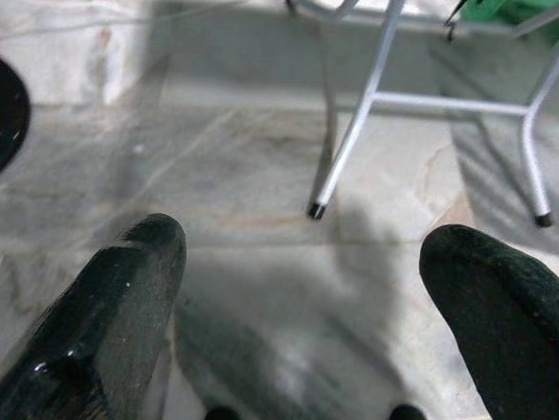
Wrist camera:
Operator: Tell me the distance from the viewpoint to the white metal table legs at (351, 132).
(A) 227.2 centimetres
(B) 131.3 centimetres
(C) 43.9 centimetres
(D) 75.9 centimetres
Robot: (D)
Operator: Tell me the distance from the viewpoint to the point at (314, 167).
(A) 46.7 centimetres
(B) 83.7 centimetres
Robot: (B)
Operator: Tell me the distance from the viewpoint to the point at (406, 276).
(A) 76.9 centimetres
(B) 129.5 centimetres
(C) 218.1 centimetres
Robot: (A)
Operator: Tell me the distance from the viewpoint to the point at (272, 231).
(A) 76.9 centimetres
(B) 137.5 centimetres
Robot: (A)
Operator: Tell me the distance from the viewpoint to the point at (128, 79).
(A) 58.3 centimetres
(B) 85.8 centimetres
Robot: (B)
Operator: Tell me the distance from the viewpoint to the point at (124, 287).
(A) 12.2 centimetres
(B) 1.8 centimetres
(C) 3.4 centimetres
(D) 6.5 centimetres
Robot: (D)
